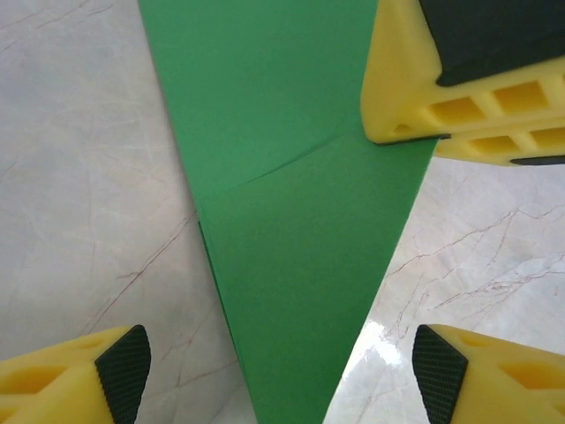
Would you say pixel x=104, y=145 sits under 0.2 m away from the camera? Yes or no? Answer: yes
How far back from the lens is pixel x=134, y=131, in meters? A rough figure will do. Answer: about 0.13 m
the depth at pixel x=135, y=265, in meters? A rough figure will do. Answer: about 0.12 m
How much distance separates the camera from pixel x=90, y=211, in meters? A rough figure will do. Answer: about 0.12 m
